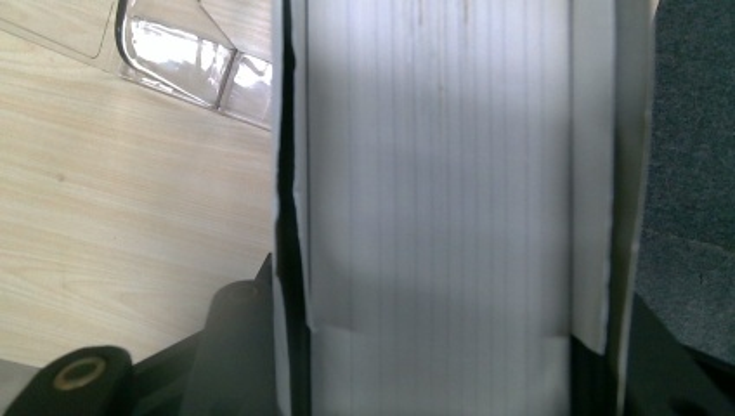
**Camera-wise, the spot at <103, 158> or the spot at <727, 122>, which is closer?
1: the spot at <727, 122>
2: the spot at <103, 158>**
2: the spot at <103, 158>

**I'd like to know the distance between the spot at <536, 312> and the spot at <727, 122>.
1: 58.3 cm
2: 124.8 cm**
2: 124.8 cm

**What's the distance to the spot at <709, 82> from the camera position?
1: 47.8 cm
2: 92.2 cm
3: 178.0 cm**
2: 92.2 cm

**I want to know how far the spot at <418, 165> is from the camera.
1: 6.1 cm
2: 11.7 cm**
1: 6.1 cm

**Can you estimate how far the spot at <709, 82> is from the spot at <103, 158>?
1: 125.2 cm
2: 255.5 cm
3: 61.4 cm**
1: 125.2 cm

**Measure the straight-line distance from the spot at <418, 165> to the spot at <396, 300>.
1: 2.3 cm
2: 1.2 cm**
1: 2.3 cm

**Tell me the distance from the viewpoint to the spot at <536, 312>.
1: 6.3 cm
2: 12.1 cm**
1: 6.3 cm

